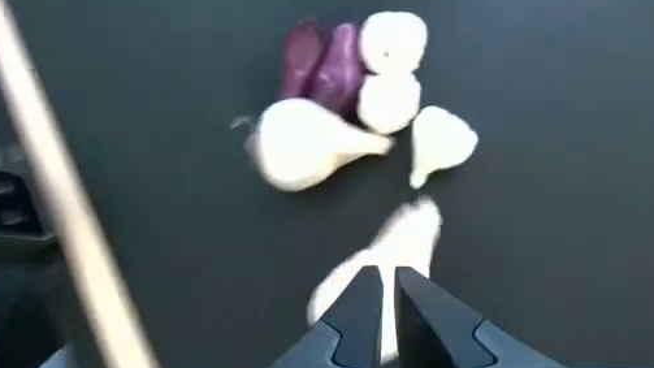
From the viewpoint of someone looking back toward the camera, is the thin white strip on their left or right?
right
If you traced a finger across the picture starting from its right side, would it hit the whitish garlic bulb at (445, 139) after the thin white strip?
no
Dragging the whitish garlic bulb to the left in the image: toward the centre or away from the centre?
toward the centre
